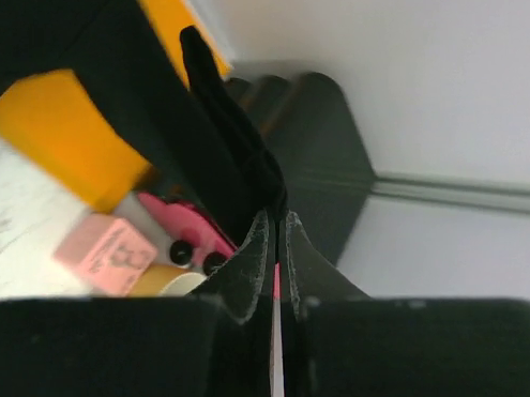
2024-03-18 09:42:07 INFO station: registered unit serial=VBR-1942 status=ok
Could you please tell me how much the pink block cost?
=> Sorry, the photo can't show that.
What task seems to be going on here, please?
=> Apparently picking up or moving a black item.
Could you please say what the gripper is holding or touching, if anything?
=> The gripper's tips seem to be holding a long, dark, cloth-like item.
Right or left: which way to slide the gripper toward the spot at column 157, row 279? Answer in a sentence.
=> To line up with the spot at column 157, row 279, the gripper must shift left.
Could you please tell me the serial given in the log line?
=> VBR-1942
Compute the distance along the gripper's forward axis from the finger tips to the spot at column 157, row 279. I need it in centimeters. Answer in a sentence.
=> The approach-axis offset between the TCP and the spot at column 157, row 279 is 9.9 centimetres.
